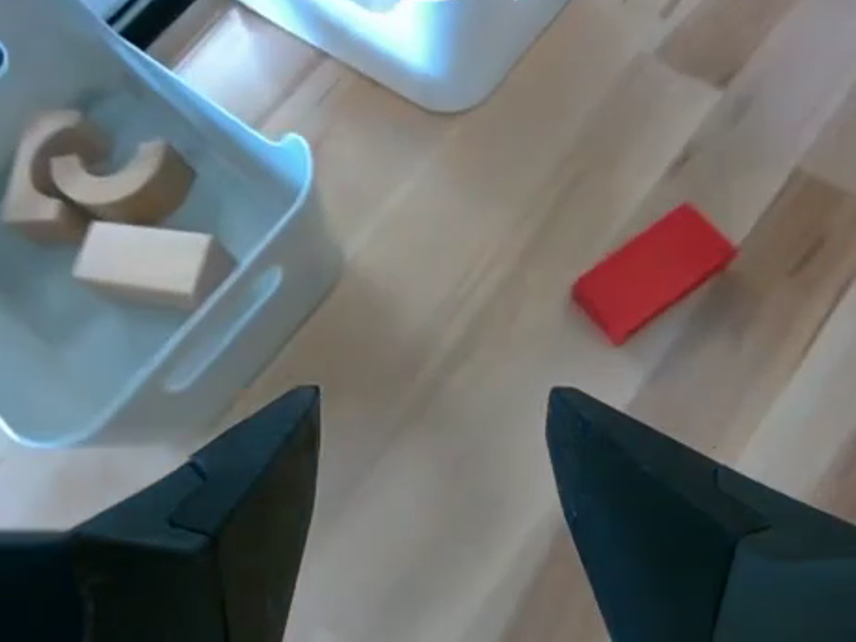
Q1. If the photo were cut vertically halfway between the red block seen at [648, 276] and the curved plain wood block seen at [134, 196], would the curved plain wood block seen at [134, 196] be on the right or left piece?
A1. Left

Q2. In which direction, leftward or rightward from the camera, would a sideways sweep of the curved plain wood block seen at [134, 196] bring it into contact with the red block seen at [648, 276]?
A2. Rightward

